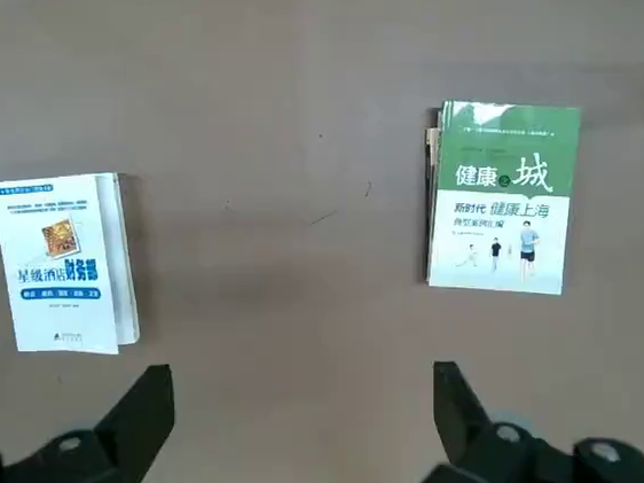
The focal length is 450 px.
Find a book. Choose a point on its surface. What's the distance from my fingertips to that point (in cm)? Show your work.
Where the fingertips would meet: pixel (307, 365), depth ≈ 15.6 cm
Book: pixel (61, 227), depth ≈ 58.4 cm
Ahead = object depth − fingertip depth = 58.4 − 15.6 = 42.8 cm
Right of the fingertips ≈ -34.9 cm
Down from the fingertips ≈ -3.1 cm
Straight-line distance = √(ahead² + right² + down²) = √(42.8² + (-34.9)² + (-3.1)²) = 55.3 cm
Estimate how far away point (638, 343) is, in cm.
62.7
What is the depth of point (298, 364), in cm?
63.8
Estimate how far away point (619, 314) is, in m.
0.623
